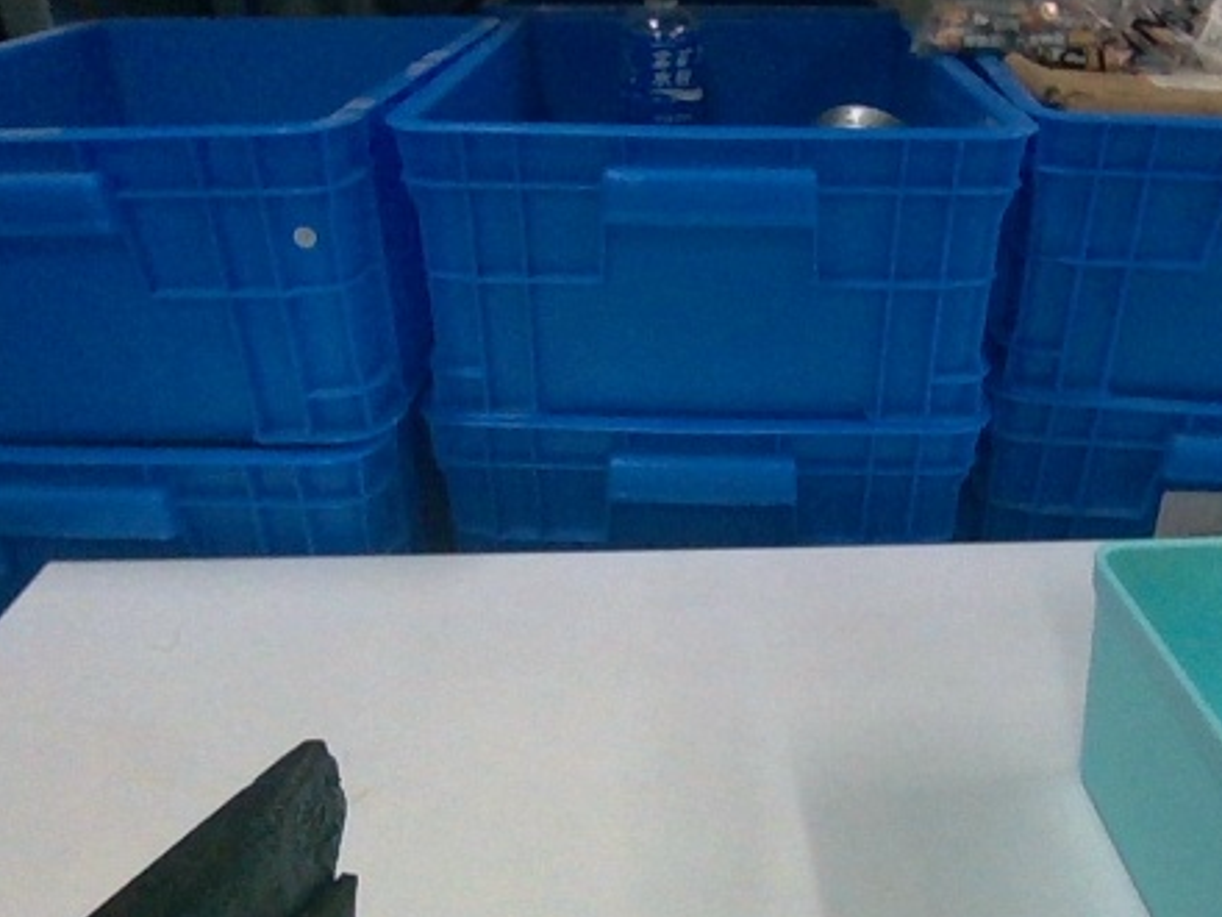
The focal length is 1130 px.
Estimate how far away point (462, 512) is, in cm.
64.9
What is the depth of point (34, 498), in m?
0.57
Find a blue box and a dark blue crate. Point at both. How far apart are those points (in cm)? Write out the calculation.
Blue box: at (756, 265), depth ≈ 56.9 cm
Dark blue crate: at (1195, 259), depth ≈ 60.5 cm
Gap in the image plane ≈ 23.8 cm
Depth gap = 60.5 - 56.9 = 3.6 cm
Total distance = √(gap in the image plane² + depth gap²) = √(23.8² + 3.6²) = 24.1 cm
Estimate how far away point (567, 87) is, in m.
0.90
